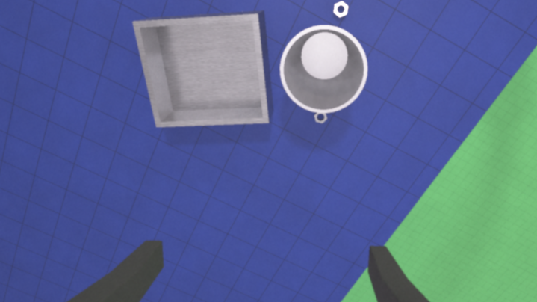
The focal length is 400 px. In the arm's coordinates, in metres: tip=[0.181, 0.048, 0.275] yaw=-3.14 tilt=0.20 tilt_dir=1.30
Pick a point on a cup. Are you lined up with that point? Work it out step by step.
Cup: pixel (323, 69)
Going straight down, the gripper lands at: (310, 58)
Offset right in the picture ≈ 0.014 m
Offset up in the picture ≈ -0.011 m
Picture right, in the arm's axes = (cos(yaw), sin(yaw)) = (cos(-3.14), sin(-3.14)) = (-1.000, -0.002)
Picture up, in the arm's axes = (-sin(yaw), cos(yaw)) = (0.002, -1.000)
Move = offset right × picture right + offset up × picture up = 0.014 × (-1.000, -0.002) + (-0.011) × (0.002, -1.000) = (-0.014, 0.011) m
Target = tip + move = (0.181, 0.048) + (-0.014, 0.011) = (0.167, 0.059) m
Distance to move = √((-0.014)² + 0.011²) = 0.018 m
Lined up (within 0.02 m)? 0.018 < 0.02, so yes
